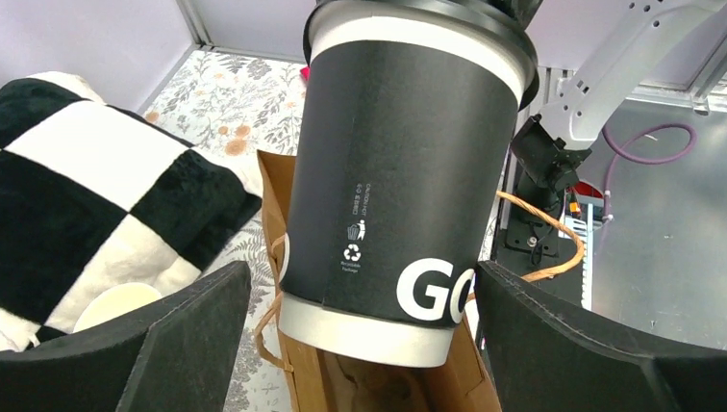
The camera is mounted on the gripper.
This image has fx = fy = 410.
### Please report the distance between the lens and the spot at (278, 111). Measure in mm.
798

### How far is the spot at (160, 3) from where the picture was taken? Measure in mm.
864

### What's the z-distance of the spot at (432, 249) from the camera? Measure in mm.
124

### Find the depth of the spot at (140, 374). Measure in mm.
78

